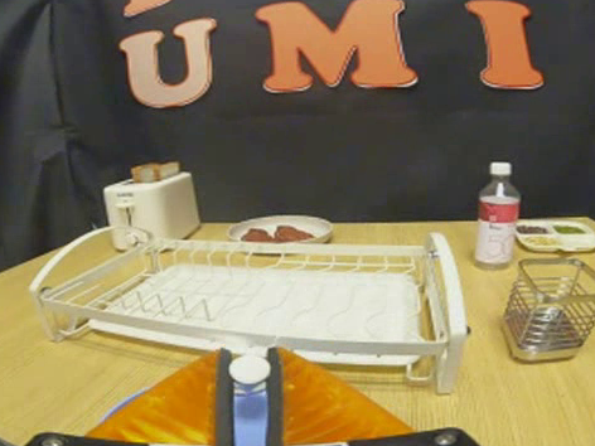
Q: Estimate the real-world distance between the spot at pixel column 209, row 232 and the spot at pixel column 523, row 153. Report lengths in inches. Just the number.
A: 28.9
Q: Say the depth of the spot at pixel column 541, row 303. Report lengths in inches. Just the number.
A: 12.4
Q: Camera distance of the spot at pixel column 209, row 232 in inches? Just the number.
A: 35.4
Q: closer to camera: the spot at pixel column 398, row 72 or the spot at pixel column 314, row 252?
A: spot at pixel column 314, row 252
Q: Give me the depth of the spot at pixel column 523, row 153. Report lengths in inches. Just the number.
A: 32.0
